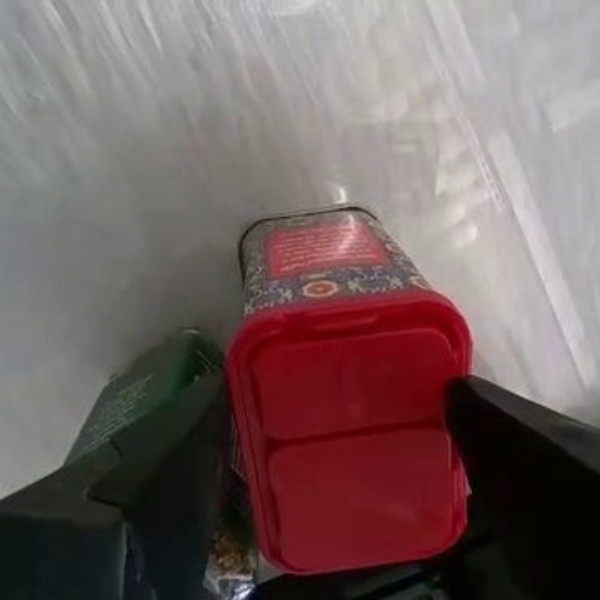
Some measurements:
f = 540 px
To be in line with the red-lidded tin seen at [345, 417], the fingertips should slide 0.1 cm to the left.
